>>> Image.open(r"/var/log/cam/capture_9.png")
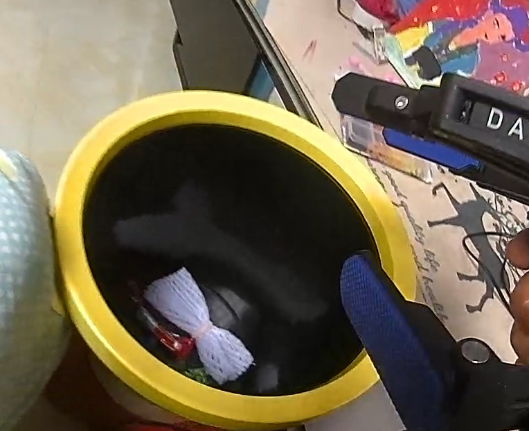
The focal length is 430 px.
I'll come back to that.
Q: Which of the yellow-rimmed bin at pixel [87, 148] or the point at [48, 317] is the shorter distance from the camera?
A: The point at [48, 317]
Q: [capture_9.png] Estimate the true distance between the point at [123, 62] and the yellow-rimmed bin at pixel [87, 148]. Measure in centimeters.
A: 102 centimeters
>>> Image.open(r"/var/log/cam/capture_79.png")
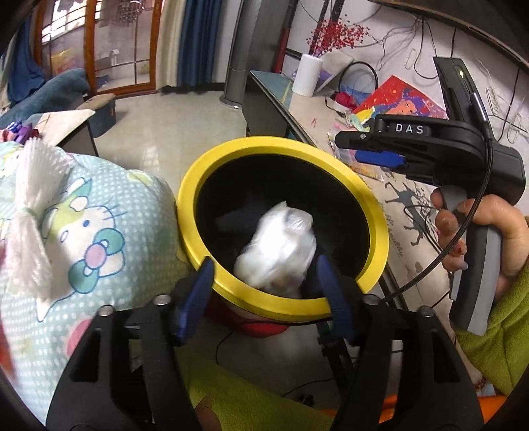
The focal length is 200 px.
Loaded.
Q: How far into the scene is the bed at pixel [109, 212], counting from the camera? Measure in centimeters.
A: 12 centimeters
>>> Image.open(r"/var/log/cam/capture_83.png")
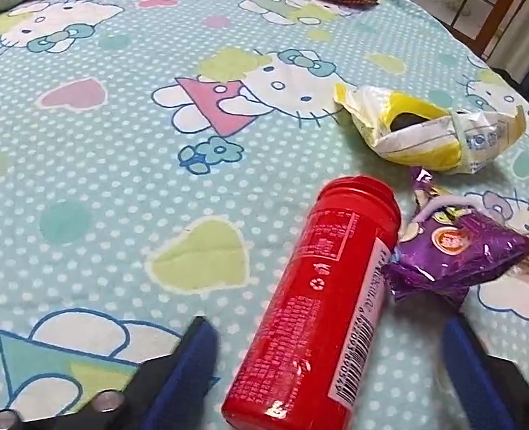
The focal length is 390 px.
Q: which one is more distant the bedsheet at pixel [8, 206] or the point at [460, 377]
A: The bedsheet at pixel [8, 206]
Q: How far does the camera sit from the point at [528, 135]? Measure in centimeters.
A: 26 centimeters
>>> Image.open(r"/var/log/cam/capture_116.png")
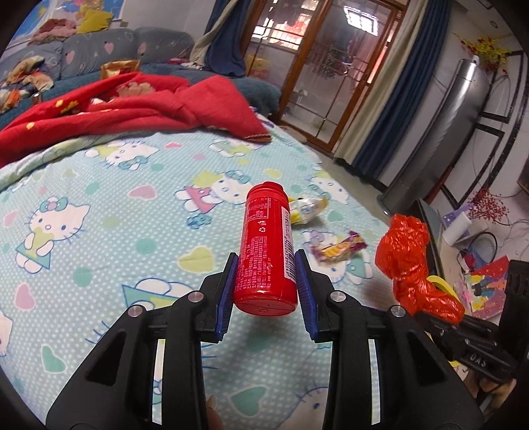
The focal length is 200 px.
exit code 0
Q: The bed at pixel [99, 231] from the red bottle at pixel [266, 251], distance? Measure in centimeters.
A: 19 centimeters
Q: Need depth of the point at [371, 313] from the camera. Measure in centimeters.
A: 7 centimeters
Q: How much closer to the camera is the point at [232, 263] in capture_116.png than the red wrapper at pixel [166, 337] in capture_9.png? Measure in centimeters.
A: 34 centimeters
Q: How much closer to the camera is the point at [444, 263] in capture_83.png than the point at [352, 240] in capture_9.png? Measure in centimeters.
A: 27 centimeters
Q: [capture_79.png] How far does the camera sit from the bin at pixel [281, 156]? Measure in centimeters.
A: 33 centimeters
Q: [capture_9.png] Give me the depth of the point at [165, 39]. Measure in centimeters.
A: 132 centimeters
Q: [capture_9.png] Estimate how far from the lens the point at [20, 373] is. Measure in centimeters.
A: 16 centimeters
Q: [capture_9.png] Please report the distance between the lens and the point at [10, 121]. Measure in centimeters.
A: 87 centimeters
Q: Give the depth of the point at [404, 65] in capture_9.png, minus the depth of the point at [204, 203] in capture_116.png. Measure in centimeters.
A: 50 centimeters
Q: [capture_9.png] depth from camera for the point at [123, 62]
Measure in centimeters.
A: 116 centimeters
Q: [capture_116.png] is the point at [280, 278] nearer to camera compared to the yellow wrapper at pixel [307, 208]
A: Yes
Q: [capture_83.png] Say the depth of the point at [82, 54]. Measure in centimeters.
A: 21 centimeters
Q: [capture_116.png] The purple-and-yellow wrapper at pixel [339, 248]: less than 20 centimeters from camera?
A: No
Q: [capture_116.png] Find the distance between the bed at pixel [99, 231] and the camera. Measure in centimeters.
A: 16 centimeters
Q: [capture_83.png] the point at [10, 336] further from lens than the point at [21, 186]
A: No
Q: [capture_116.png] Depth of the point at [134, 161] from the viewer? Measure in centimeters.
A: 26 centimeters
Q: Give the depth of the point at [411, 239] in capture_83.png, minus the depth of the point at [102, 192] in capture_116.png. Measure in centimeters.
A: -8 centimeters
